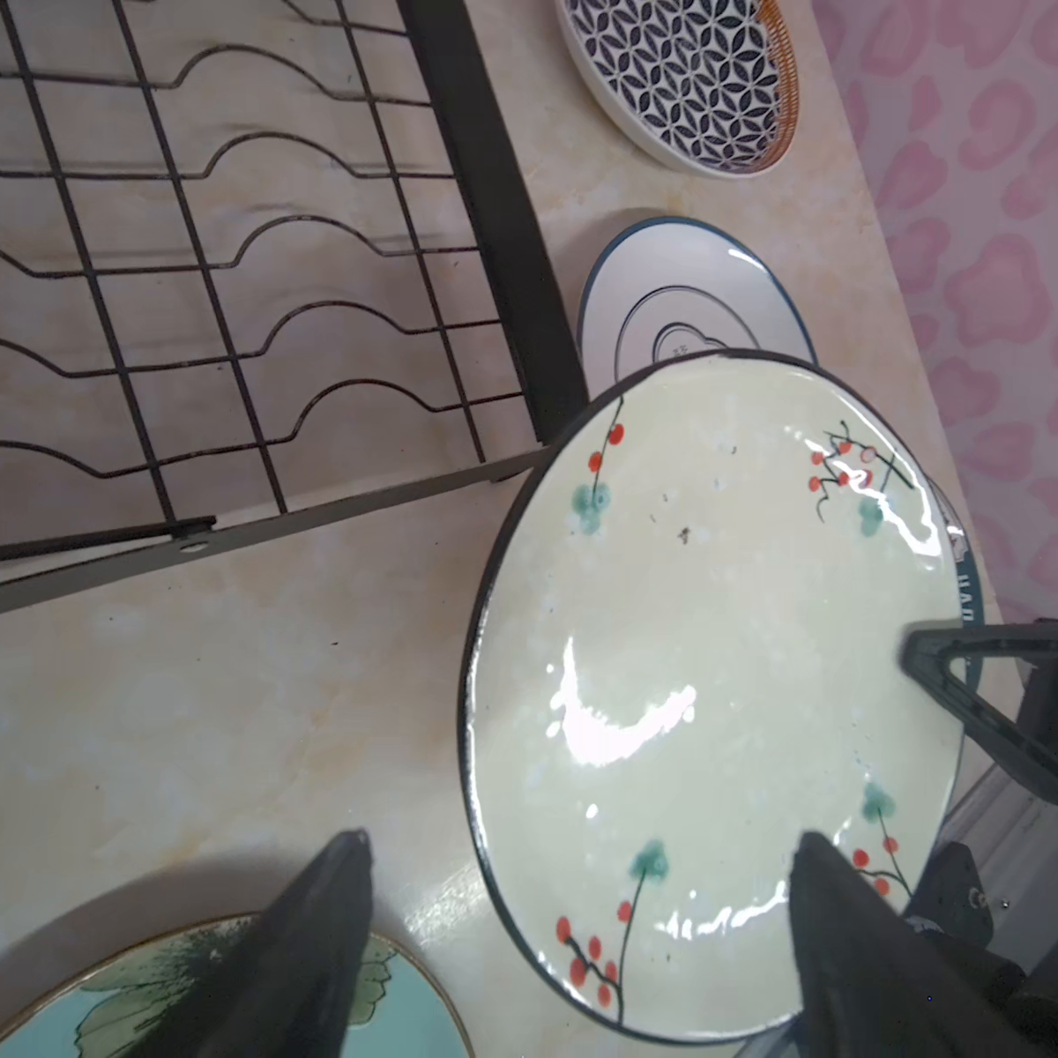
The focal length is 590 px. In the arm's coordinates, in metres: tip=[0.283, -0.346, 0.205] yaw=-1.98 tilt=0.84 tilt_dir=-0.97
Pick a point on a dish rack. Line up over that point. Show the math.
Dish rack: pixel (29, 391)
Where the gripper would land: (461, 798)
Offset right in the picture ~ -0.123 m
Offset up in the picture ~ 0.121 m
Picture right, in the arm's axes = (cos(yaw), sin(yaw)) = (cos(-1.98), sin(-1.98)) = (-0.398, -0.917)
Picture up, in the arm's axes = (-sin(yaw), cos(yaw)) = (0.917, -0.398)
Move = offset right * picture right + offset up * picture up = -0.123 * (-0.398, -0.917) + 0.121 * (0.917, -0.398) = (0.160, 0.065) m
New position = tip + move = (0.283, -0.346) + (0.160, 0.065) = (0.443, -0.281) m
Length of the move = sqrt(0.160**2 + 0.065**2) = 0.173 m
Already lined up (within 0.02 m)? 0.173 >= 0.02, so no
